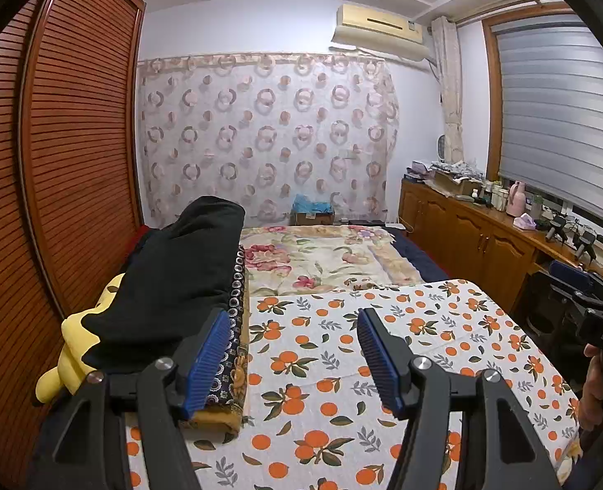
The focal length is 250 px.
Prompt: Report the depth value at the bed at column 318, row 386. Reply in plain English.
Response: That's 29.3cm.

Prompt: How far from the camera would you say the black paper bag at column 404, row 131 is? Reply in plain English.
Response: This image doesn't seem to have a black paper bag in it.

